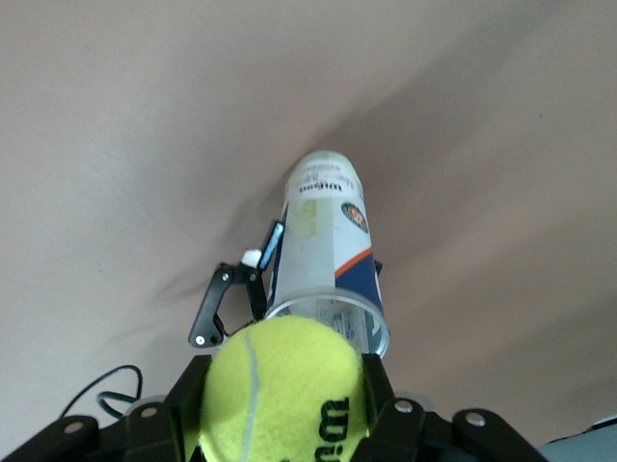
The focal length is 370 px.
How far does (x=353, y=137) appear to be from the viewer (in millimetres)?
360

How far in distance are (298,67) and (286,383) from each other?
28.0cm

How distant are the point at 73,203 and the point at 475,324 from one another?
0.529m

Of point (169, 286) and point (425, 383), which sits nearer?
point (169, 286)

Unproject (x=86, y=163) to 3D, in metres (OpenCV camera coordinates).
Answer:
(-0.226, -0.070, 0.373)

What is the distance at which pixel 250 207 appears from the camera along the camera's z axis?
40.7 centimetres

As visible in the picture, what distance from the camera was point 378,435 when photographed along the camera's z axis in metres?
0.095

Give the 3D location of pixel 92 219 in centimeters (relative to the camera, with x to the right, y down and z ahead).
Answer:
(-24.3, -1.4, 41.1)

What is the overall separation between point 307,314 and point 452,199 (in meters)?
0.267

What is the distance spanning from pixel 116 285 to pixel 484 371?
1.822ft

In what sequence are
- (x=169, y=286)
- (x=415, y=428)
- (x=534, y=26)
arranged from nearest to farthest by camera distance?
(x=415, y=428), (x=534, y=26), (x=169, y=286)

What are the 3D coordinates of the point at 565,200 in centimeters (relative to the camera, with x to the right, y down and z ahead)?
(27.7, -3.5, 40.3)

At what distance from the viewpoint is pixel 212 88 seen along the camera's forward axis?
13.12 inches

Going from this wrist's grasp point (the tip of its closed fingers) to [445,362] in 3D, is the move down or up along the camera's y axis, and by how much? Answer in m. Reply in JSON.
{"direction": "down", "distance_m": 0.141}

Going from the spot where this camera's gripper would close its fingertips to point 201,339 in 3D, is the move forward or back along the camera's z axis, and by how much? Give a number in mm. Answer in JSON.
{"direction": "forward", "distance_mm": 155}

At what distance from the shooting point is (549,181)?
388 millimetres

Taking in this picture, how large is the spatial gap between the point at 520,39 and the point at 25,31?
41.1cm

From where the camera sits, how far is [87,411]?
59.2cm

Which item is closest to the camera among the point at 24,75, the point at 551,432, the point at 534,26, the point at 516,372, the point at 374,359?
the point at 374,359

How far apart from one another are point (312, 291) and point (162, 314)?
0.375 metres

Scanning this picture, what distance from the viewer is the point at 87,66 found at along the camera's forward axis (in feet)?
1.057

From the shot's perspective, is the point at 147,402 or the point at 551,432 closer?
the point at 147,402

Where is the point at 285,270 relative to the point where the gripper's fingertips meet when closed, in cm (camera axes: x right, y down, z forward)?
(-0.4, -3.7, 5.9)

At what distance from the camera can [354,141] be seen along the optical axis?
0.363 metres

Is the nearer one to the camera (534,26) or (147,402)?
(147,402)

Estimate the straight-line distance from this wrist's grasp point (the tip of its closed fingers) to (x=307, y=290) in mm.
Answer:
45

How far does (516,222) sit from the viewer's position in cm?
42.1
